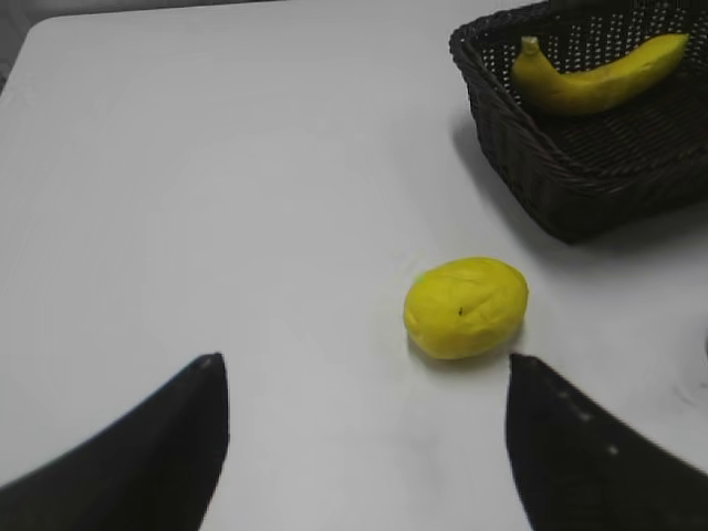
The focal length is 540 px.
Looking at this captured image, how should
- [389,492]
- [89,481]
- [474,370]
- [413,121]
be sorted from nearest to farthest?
[89,481] → [389,492] → [474,370] → [413,121]

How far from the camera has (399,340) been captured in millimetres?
383

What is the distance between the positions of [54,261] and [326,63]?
12.91 inches

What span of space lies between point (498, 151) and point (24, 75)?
511 mm

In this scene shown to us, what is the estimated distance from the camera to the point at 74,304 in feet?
1.359

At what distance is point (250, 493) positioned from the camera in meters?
0.328

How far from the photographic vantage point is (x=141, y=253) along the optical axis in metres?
0.440

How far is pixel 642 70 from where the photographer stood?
1.505ft

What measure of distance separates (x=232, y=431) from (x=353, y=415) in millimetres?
78

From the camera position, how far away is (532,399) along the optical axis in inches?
4.02

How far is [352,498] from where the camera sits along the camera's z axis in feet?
1.060

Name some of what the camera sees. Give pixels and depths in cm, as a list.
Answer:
- yellow-green lemon [466, 308]: 33.2 cm
- basket [553, 177]: 34.7 cm

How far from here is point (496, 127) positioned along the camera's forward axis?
41.4 centimetres

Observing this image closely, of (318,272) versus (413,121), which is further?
(413,121)

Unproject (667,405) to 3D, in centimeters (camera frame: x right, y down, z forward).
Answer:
(19.6, 9.8, 34.6)

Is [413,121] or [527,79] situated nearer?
[527,79]

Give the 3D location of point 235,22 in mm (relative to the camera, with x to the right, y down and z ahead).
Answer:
(-142, -264, 635)

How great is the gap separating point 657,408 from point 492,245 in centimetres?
15.6
